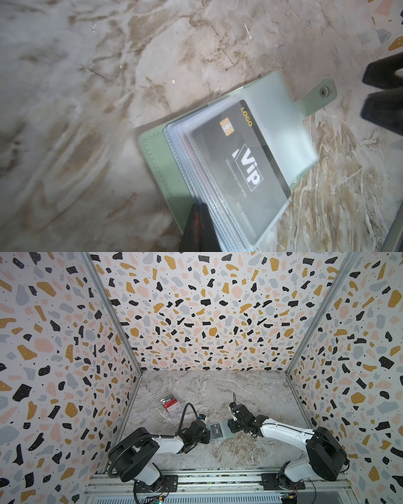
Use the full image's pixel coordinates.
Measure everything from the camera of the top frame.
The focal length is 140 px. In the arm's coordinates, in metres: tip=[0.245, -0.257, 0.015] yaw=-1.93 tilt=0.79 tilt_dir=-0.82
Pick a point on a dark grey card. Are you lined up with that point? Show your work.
Dark grey card: at (239, 166)
Spot straight below the gripper: (193, 212)
Error right in the picture ≈ 0.030 m
Error up in the picture ≈ 0.029 m
Picture right, in the arm's axes = (cos(yaw), sin(yaw)) = (cos(-1.93), sin(-1.93)) = (-0.352, -0.936)
Picture up, in the arm's axes = (-sin(yaw), cos(yaw)) = (0.936, -0.352)
Move = error right × picture right + error up × picture up = 0.030 × (-0.352, -0.936) + 0.029 × (0.936, -0.352) = (0.017, -0.038) m
Target = tip + move = (0.245, -0.257) + (0.017, -0.038) = (0.262, -0.295) m
Distance to move = √(0.017² + (-0.038)²) = 0.042 m
Lined up (within 0.02 m)? 0.042 ≥ 0.02, so no
